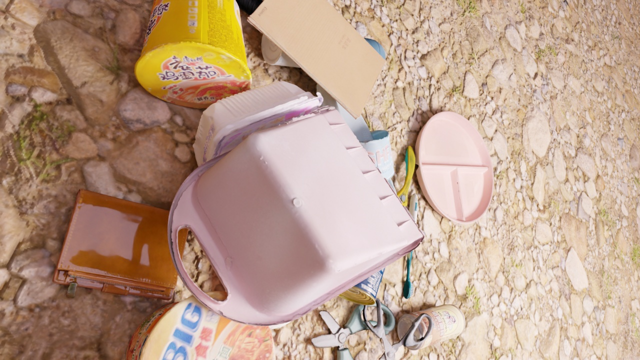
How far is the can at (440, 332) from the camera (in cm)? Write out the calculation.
Opposite edges: (397, 335), (465, 318)
Actual size across the line of sight: about 11.8 cm
Apparent size = sqrt((465 - 397)^2 + (335 - 318)^2) = 70 px
Focal length: about 460 px
Depth = focal length * actual size / apparent size = 460 * 11.8 / 70 = 77.5 cm
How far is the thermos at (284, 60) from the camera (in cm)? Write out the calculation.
Opposite edges: (261, 50), (386, 54)
Actual size across the line of sight: about 20.4 cm
Apparent size = sqrt((386 - 261)^2 + (54 - 50)^2) = 125 px
Depth = focal length * actual size / apparent size = 460 * 20.4 / 125 = 75.1 cm
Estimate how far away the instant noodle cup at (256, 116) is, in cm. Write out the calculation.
Opposite edges: (195, 156), (322, 96)
Actual size across the line of sight: about 18.5 cm
Apparent size = sqrt((322 - 195)^2 + (156 - 96)^2) = 140 px
Depth = focal length * actual size / apparent size = 460 * 18.5 / 140 = 60.8 cm
